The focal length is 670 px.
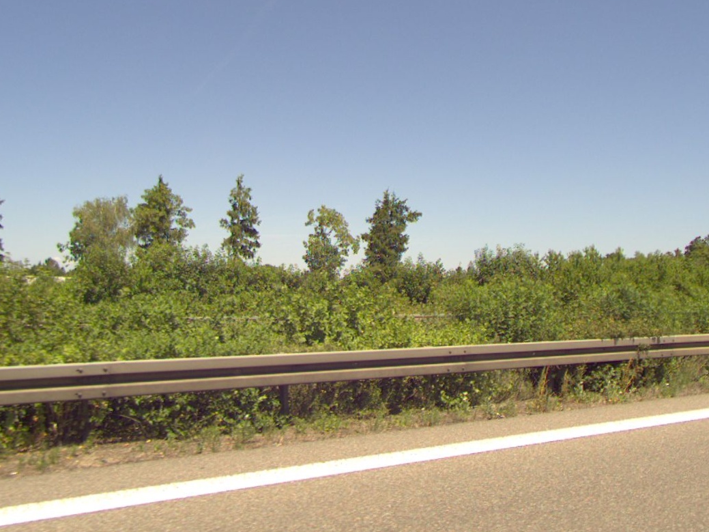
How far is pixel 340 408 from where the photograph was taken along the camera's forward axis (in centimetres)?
711

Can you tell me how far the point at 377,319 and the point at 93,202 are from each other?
2434 inches

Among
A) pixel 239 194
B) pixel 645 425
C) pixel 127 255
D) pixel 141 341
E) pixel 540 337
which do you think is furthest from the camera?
pixel 239 194

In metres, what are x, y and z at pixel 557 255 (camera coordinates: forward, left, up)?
(48.17, -14.27, 0.67)

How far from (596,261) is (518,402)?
42.0 meters

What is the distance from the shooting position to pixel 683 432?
6667mm

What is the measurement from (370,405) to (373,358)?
58cm

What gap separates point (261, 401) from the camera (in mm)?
6693

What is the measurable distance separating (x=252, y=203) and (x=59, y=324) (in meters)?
58.1

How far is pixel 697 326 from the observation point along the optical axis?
11.6m

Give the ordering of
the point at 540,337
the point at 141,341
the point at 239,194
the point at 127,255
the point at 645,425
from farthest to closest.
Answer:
the point at 239,194 > the point at 127,255 > the point at 540,337 > the point at 645,425 > the point at 141,341

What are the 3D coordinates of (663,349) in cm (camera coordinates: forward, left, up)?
(989, -443, -116)

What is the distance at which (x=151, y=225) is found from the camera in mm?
61570

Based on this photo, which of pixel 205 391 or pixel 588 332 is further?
pixel 588 332

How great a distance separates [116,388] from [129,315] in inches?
60.5

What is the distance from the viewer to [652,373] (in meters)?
10.3

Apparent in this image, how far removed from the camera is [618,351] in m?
9.35

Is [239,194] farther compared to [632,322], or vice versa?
[239,194]

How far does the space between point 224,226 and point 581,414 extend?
56707 mm

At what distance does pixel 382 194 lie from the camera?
6012 centimetres

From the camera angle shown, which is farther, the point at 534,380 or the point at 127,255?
the point at 127,255

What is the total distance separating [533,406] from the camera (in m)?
7.75

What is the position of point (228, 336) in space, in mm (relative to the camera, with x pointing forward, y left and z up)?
(7523, 1423, -763)
